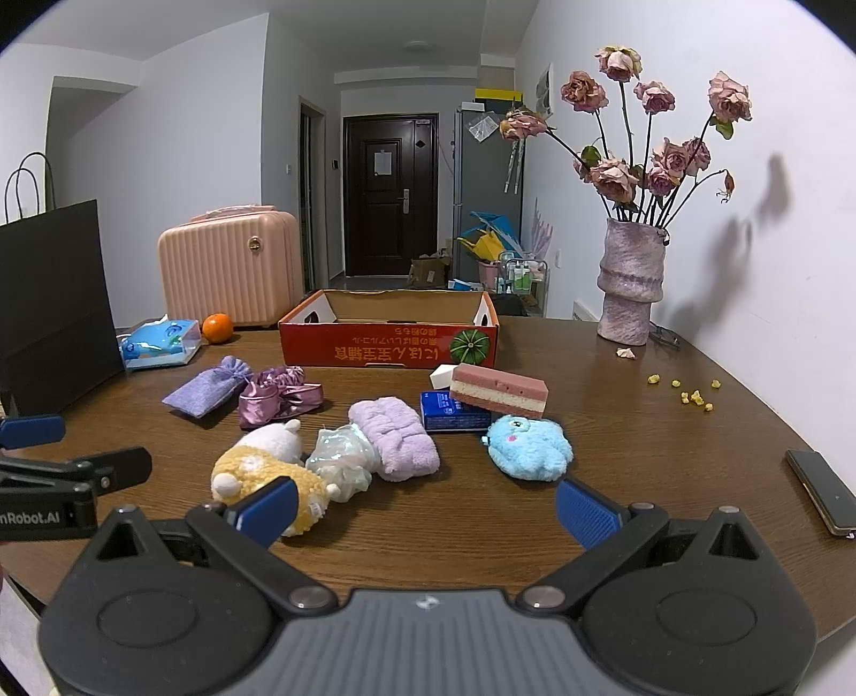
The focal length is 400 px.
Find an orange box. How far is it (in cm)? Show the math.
Pixel: (337, 327)
Edges: (278, 326), (498, 331)
Size in the image = sqrt((498 - 278)^2 + (331 - 326)^2) = 220 px
Actual size: about 32.9 cm
Distance from the camera = focal length * actual size / size in the image = 400 * 32.9 / 220 = 59.8 cm
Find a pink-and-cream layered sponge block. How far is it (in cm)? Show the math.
Pixel: (503, 392)
Edges: (451, 381), (545, 402)
Size in the image = sqrt((545 - 451)^2 + (402 - 381)^2) = 96 px
Actual size: about 9.9 cm
Distance from the camera = focal length * actual size / size in the image = 400 * 9.9 / 96 = 41.2 cm
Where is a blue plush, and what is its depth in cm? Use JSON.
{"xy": [533, 450], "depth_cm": 35.8}
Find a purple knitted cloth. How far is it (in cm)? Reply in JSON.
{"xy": [197, 397], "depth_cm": 44.6}
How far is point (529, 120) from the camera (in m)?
0.501
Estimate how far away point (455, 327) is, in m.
0.565
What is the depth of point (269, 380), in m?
0.459
